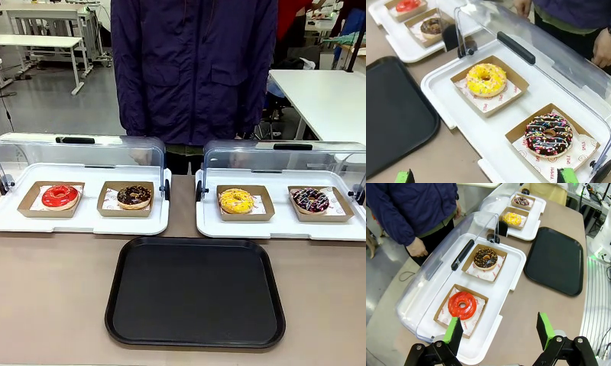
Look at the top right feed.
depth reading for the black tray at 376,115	61 cm
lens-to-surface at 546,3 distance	79 cm
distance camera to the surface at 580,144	49 cm
